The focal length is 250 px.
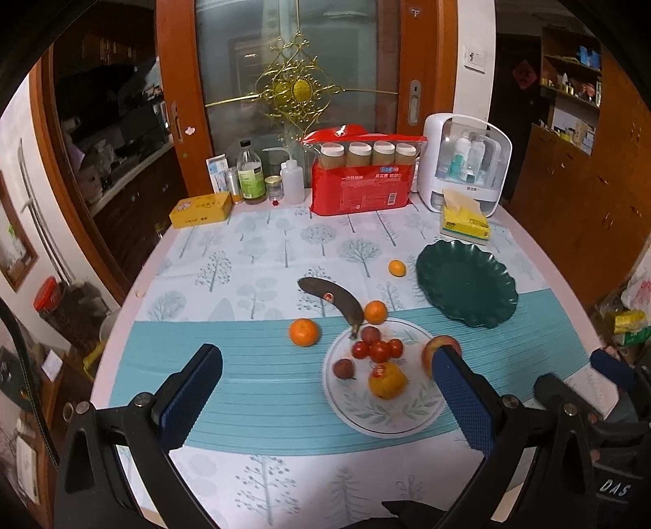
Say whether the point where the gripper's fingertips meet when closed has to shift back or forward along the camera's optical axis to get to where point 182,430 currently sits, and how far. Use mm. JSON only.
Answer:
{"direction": "back", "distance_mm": 63}

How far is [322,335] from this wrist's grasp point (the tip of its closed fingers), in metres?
0.281

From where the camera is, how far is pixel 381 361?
348 millimetres

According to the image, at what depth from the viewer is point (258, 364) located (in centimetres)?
36.6

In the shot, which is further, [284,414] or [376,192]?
[376,192]

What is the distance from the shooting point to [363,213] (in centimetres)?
67.1

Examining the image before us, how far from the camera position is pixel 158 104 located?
4.953ft

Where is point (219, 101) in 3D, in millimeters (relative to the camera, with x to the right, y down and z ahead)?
(-318, -535, 579)

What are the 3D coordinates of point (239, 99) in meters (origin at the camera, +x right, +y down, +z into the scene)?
(-0.254, -0.536, 0.587)

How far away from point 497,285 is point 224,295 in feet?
1.904

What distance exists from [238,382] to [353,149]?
1.768 ft

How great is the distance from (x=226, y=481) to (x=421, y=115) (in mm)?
994

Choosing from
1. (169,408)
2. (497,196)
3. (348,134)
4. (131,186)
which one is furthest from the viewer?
(131,186)

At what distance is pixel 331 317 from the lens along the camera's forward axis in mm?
430

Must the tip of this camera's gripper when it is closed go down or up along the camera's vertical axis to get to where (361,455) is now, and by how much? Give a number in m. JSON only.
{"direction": "down", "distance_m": 0.201}

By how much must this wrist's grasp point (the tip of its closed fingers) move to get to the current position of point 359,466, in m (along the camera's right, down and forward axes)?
(0.047, 0.212, 0.123)

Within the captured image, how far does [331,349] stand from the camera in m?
0.385

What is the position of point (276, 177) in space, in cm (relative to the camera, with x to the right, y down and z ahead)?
(-14.3, -29.9, 70.6)

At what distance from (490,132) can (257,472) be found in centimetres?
92.1

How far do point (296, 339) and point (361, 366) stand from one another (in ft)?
0.353

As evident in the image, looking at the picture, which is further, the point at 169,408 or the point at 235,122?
the point at 235,122

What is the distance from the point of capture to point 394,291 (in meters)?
0.466

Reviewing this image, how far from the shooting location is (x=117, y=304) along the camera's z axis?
1.093m

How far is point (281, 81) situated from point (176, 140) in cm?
38.8

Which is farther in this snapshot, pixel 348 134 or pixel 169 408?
pixel 348 134

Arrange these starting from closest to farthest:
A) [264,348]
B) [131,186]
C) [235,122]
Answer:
[264,348]
[235,122]
[131,186]

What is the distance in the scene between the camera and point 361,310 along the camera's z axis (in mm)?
416
